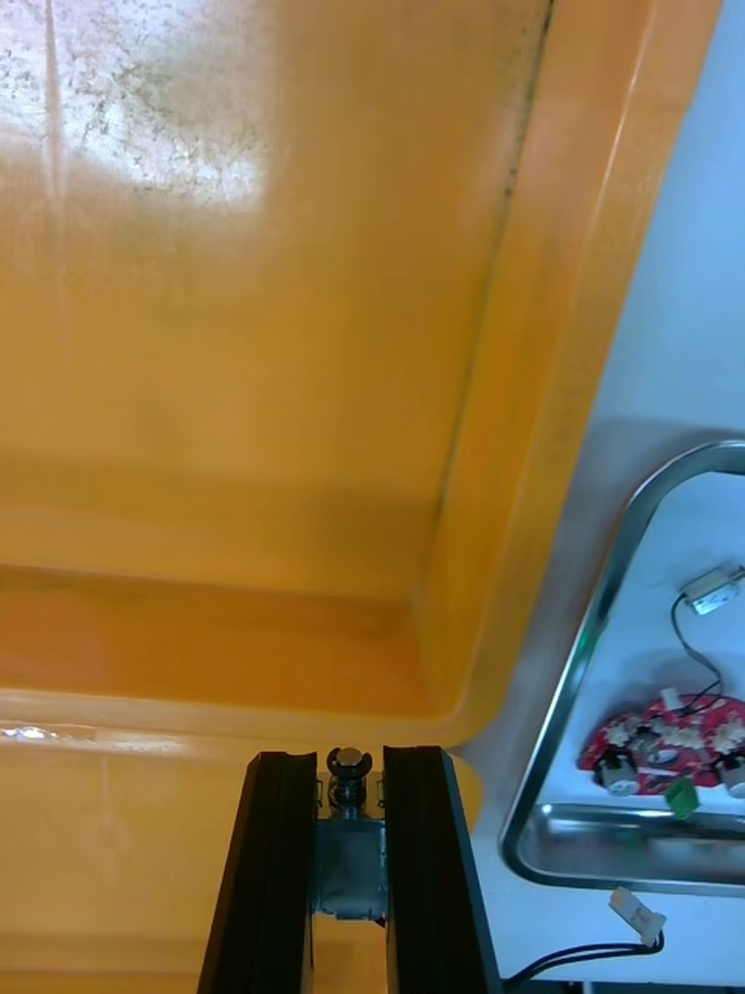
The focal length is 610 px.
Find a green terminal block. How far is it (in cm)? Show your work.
Location: (682, 799)
Edges: (670, 805), (695, 791)
Apparent span = √((695 − 670)² + (805 − 791)²) = 29 px
True span ≈ 1.6 cm
Distance from the camera = focal length × true span ÷ apparent span = 610 × 1.6 ÷ 29 = 33.7 cm
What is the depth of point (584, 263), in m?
0.16
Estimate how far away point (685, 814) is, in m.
0.32
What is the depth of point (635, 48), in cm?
13.8
